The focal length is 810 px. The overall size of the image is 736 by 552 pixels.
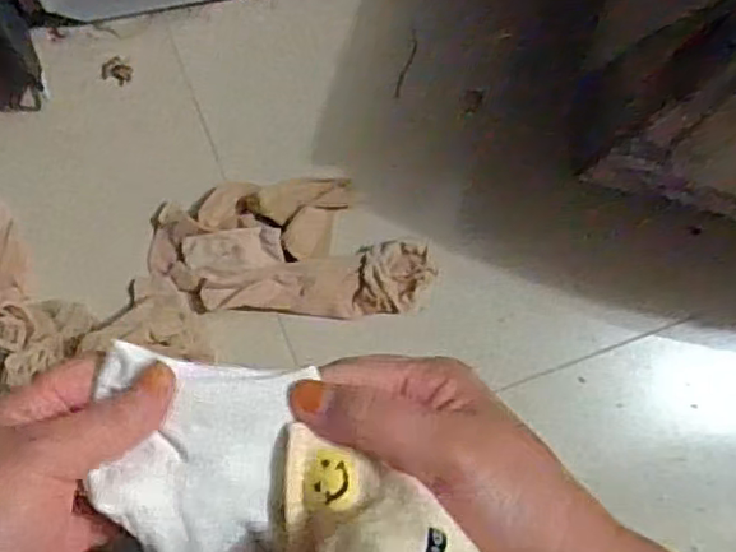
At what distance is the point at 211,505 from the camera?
0.928 ft

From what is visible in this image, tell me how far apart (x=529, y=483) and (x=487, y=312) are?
278 mm

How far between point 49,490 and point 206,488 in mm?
57

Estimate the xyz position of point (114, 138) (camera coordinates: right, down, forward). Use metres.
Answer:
(-0.176, -0.096, 0.544)

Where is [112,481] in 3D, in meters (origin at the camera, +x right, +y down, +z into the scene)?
(-0.089, 0.072, 0.272)

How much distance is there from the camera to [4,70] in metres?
0.526

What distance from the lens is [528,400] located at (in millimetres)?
543

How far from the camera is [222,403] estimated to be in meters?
0.287

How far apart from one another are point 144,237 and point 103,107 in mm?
97

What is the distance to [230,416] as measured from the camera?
28.7 centimetres

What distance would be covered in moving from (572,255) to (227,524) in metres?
0.343

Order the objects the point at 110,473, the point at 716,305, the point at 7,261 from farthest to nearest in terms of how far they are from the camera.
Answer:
1. the point at 716,305
2. the point at 7,261
3. the point at 110,473

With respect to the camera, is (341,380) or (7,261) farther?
(7,261)

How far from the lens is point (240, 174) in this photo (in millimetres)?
540

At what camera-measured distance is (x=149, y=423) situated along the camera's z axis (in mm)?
280

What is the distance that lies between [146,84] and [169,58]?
2.5 cm

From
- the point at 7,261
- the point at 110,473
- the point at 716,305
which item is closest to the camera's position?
the point at 110,473

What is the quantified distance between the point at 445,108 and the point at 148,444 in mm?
355

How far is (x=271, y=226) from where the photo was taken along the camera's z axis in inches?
20.61

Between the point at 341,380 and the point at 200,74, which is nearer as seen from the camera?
the point at 341,380

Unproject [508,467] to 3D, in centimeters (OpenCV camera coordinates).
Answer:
(4.5, 6.4, 27.9)

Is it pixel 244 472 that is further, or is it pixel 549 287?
pixel 549 287

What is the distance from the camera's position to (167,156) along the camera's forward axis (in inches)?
21.44
